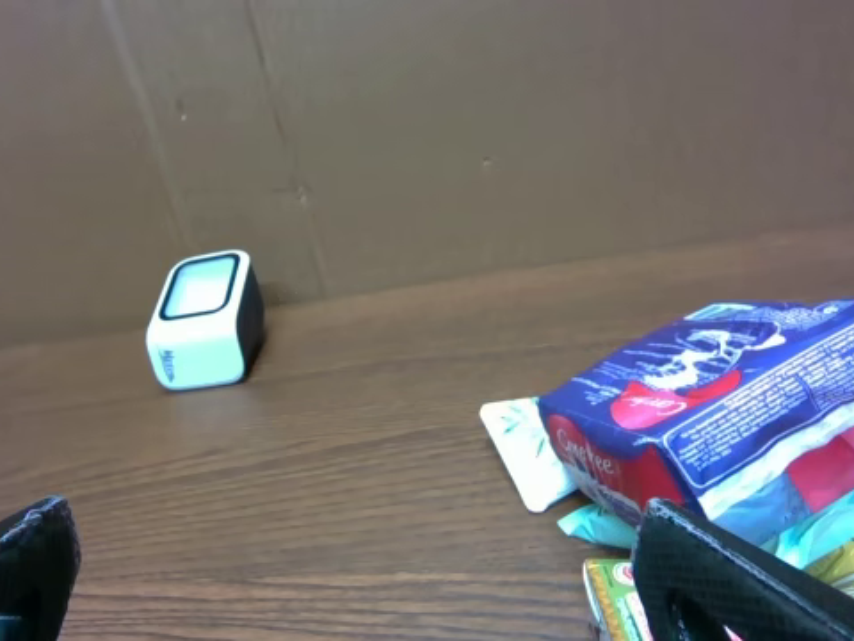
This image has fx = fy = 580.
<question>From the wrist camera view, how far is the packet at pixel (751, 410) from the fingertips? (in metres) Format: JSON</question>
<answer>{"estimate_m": 0.172}</answer>
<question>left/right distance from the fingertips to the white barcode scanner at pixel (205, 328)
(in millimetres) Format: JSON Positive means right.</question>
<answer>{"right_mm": -134}</answer>
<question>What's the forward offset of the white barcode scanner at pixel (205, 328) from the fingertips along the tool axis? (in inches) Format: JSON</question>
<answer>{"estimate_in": 15.4}</answer>
